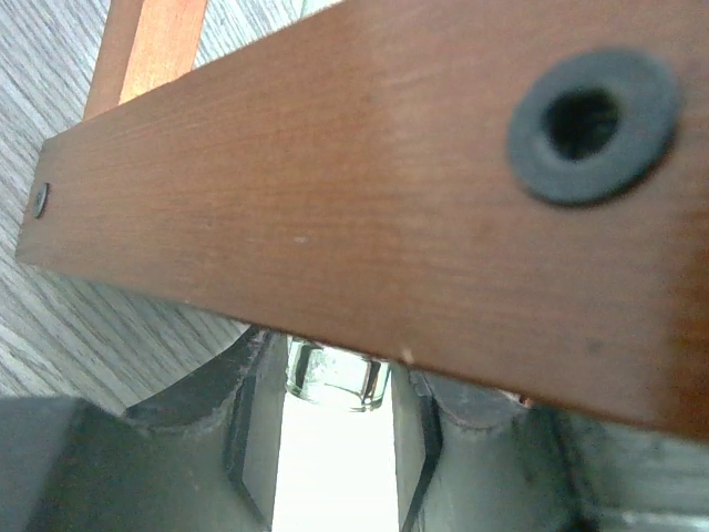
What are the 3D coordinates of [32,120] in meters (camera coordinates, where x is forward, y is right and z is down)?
(0.111, -0.076, -0.035)

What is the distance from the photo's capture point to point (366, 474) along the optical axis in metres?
0.205

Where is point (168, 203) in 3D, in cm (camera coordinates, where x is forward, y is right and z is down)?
(6.9, -2.7, -0.9)

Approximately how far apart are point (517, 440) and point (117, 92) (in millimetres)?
109

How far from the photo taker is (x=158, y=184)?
0.072 meters

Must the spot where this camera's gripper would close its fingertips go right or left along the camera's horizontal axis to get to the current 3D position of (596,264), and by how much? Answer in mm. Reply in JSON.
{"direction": "right", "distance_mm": 23}

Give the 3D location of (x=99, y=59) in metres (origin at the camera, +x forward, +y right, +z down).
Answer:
(0.118, -0.064, -0.052)

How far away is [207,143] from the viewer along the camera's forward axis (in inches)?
2.59

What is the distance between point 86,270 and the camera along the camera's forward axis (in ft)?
0.272

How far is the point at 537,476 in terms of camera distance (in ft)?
0.102

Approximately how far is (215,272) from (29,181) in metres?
0.082

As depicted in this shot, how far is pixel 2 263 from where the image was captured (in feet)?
0.356

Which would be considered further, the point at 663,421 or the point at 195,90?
the point at 195,90

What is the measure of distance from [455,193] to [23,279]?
113mm

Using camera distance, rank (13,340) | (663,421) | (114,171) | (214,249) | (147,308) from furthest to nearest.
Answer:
(147,308)
(13,340)
(114,171)
(214,249)
(663,421)

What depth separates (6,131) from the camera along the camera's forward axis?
107 millimetres

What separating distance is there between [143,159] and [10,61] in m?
0.062

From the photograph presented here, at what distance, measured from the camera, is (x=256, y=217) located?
0.186 feet

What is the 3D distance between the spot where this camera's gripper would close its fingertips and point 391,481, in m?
0.080

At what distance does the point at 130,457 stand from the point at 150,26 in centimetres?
10.3

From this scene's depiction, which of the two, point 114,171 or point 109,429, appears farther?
point 114,171

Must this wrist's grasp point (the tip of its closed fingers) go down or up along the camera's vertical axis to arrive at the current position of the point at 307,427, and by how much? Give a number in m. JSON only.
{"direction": "down", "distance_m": 0.042}

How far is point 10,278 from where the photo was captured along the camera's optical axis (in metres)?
0.110

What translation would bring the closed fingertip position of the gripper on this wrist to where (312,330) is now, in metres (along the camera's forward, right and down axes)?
(-0.101, 0.002, -0.012)

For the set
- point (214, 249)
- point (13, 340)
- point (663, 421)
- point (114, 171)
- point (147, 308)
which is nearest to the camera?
point (663, 421)

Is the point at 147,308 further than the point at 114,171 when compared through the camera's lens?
Yes

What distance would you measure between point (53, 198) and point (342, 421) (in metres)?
0.135
